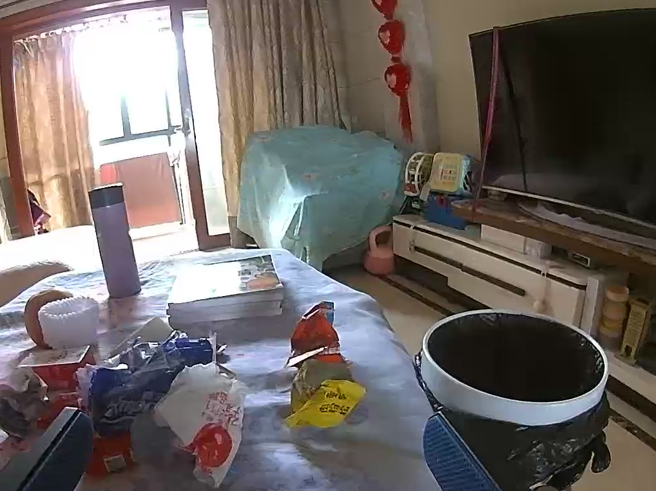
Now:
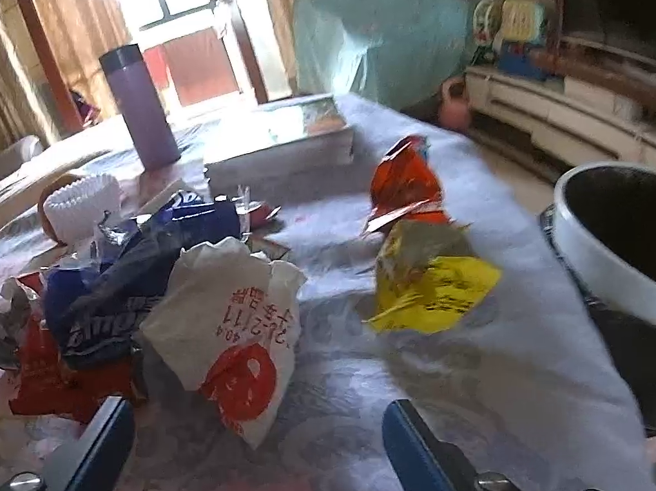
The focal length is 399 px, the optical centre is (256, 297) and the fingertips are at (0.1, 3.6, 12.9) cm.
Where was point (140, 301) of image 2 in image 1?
[151, 394]
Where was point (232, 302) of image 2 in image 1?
[210, 399]
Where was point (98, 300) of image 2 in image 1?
[127, 390]
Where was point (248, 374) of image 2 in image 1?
[215, 441]
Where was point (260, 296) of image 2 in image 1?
[225, 397]
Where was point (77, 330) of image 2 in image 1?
[111, 407]
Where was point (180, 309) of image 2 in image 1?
[179, 400]
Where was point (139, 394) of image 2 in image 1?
[133, 457]
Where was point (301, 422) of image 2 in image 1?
[243, 475]
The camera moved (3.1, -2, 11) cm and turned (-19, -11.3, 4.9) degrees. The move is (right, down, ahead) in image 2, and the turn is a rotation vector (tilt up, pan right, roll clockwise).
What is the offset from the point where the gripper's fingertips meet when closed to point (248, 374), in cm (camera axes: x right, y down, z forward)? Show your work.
Same point in image 1: (215, 441)
Lens distortion: too large to triangulate
Depth ≈ 15.0 cm
Right of the camera = (x − centre x) × depth ÷ focal length = (248 − 256) × 15.0 ÷ 399 = -0.3 cm
Down from the camera = (y − centre y) × depth ÷ focal length = (374 − 297) × 15.0 ÷ 399 = 2.9 cm
From the fingertips = (right, down, depth) − fingertips = (-0.3, 2.9, 15.0) − (0.1, 3.6, 12.9) = (-0.4, -0.7, 2.1) cm
Is that point where the fingertips would close? no
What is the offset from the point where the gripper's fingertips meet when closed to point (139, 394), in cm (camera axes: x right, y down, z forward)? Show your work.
Same point in image 1: (133, 457)
Lens distortion: too large to triangulate
Depth ≈ 18.3 cm
Right of the camera ≈ -5.6 cm
Down from the camera ≈ 4.7 cm
From the fingertips = (right, down, depth) − fingertips = (-5.6, 4.7, 18.3) − (0.1, 3.6, 12.9) = (-5.7, 1.1, 5.4) cm
Is that point where the fingertips would close? no
